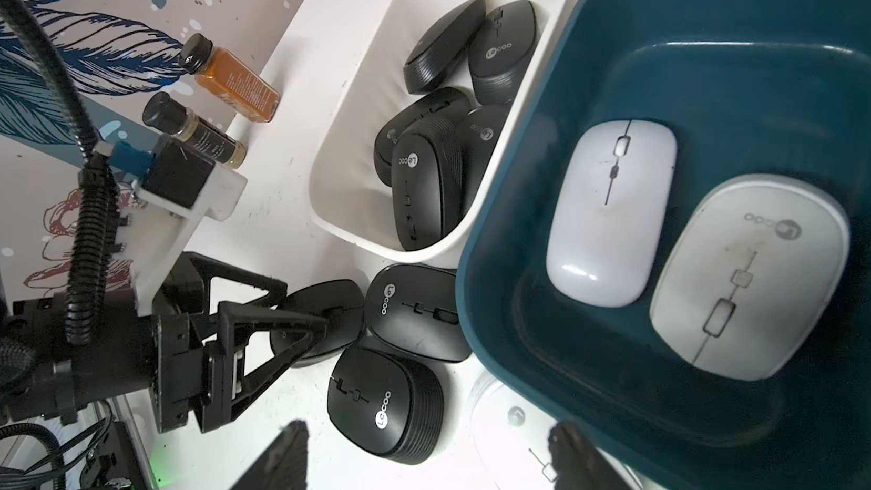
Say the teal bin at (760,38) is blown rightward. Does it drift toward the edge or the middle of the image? the edge
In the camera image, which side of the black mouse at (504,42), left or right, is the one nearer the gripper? left
